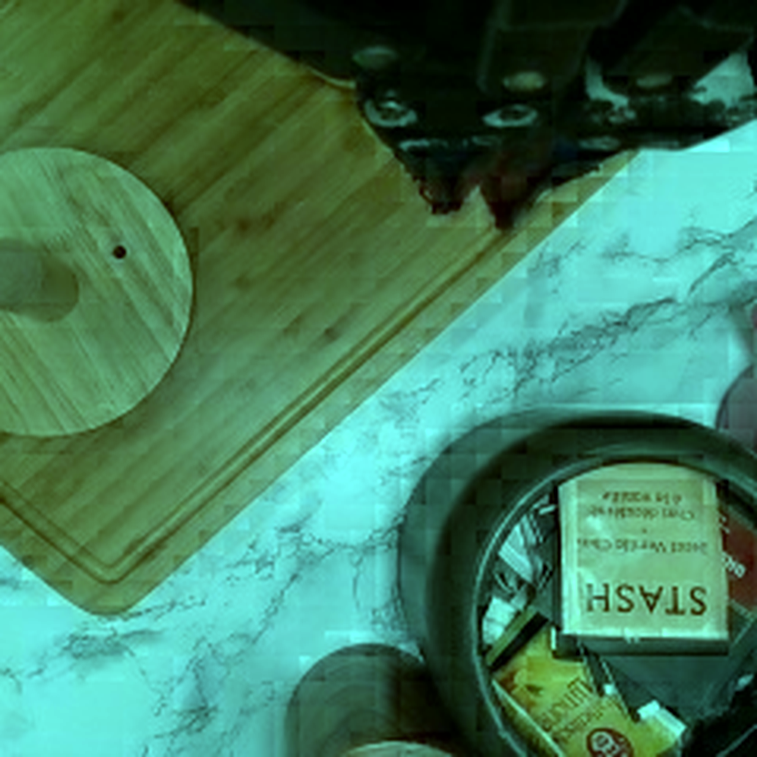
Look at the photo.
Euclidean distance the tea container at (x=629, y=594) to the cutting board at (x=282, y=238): 24.0 cm
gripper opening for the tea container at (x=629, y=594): 6.5 cm
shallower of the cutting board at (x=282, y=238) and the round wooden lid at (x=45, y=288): the round wooden lid
